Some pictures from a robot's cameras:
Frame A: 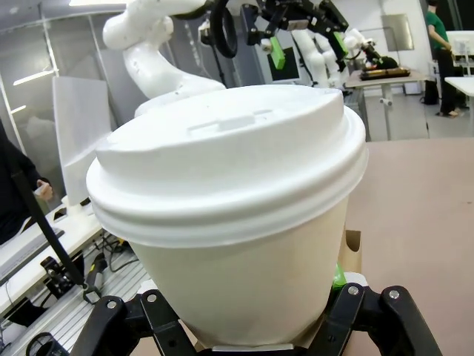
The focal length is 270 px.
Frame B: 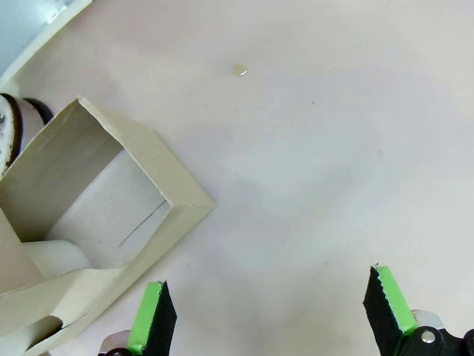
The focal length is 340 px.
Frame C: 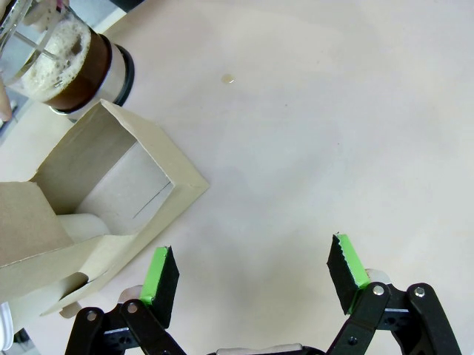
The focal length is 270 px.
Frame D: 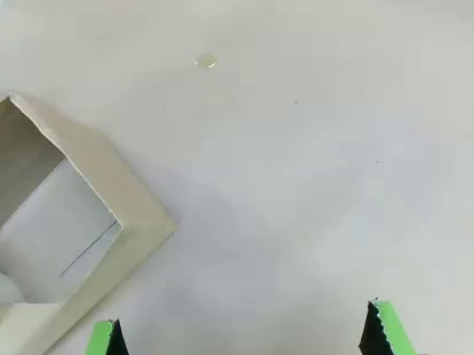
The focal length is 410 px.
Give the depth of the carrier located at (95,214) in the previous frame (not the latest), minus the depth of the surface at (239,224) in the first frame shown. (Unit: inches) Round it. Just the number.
8
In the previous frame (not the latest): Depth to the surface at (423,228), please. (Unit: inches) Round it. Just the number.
8
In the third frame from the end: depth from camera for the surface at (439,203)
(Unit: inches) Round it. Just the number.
8
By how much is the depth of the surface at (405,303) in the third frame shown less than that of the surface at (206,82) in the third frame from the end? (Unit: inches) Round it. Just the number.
7
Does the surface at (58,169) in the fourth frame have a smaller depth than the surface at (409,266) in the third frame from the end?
Nope.
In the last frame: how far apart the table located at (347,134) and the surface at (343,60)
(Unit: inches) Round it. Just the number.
2
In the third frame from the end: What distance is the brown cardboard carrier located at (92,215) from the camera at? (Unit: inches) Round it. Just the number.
10
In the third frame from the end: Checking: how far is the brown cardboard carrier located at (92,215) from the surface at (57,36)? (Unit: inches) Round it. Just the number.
7
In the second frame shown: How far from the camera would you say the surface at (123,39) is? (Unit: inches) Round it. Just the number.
11
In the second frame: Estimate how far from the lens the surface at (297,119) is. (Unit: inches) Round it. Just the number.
9
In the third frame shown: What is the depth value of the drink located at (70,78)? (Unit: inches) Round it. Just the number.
7
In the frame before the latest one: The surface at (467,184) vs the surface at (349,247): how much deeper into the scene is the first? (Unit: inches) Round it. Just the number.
4
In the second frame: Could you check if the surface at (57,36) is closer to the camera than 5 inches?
Nope.
